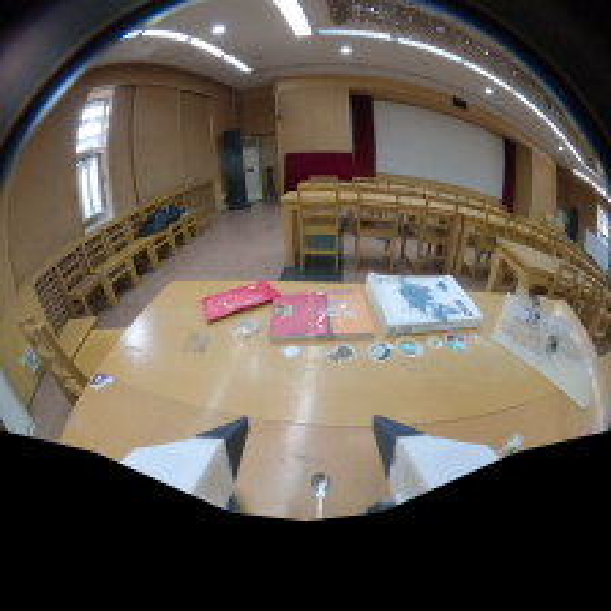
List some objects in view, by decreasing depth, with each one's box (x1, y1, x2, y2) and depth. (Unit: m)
- white projection screen: [374, 101, 505, 199]; 4.808 m
- wooden chair: [401, 199, 458, 273]; 2.253 m
- wooden chair: [297, 185, 341, 270]; 2.038 m
- wooden chair: [355, 188, 398, 270]; 1.953 m
- red packet: [202, 281, 281, 322]; 0.610 m
- red and orange book: [270, 289, 376, 341]; 0.560 m
- white box: [366, 273, 483, 336]; 0.555 m
- small sticker: [183, 333, 210, 352]; 0.512 m
- small sticker: [426, 336, 445, 349]; 0.483 m
- small sticker: [445, 333, 466, 352]; 0.476 m
- small sticker: [327, 344, 357, 363]; 0.475 m
- small sticker: [396, 341, 423, 357]; 0.474 m
- small sticker: [368, 344, 393, 363]; 0.469 m
- silver spoon: [311, 472, 330, 518]; 0.265 m

